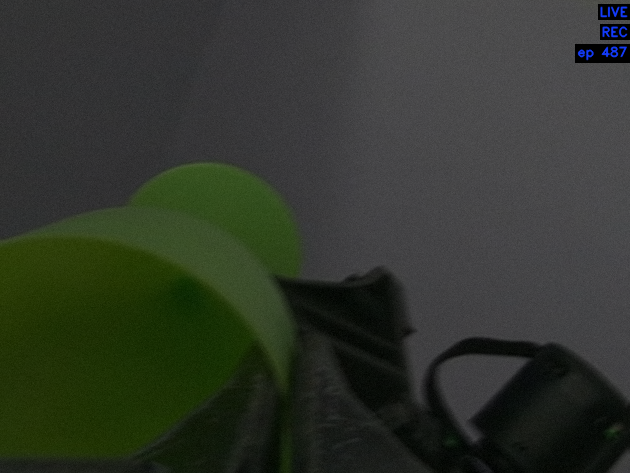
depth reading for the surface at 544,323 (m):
0.833
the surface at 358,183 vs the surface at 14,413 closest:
surface at 14,413
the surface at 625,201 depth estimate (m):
0.808
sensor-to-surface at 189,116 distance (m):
0.987
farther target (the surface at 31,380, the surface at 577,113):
surface at 577,113
